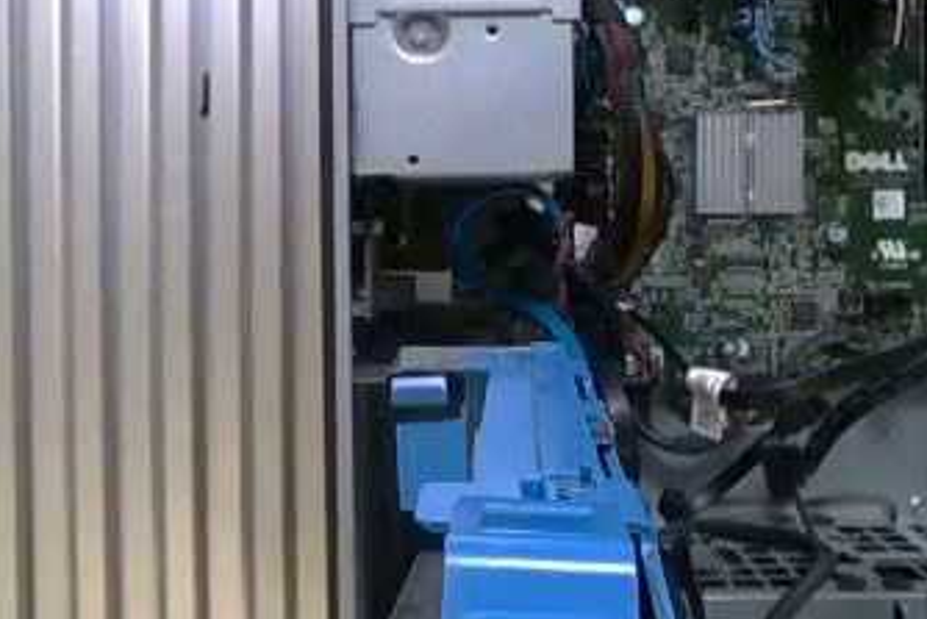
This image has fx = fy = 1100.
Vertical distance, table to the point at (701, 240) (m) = 0.018
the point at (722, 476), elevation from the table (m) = 0.026
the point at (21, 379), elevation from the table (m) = 0.000
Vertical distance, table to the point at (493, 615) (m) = 0.371
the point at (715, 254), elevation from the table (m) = 0.017
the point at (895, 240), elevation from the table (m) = 0.016
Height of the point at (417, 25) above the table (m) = 0.165
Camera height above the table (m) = 0.477
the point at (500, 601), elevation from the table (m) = 0.370
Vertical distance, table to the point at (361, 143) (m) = 0.165
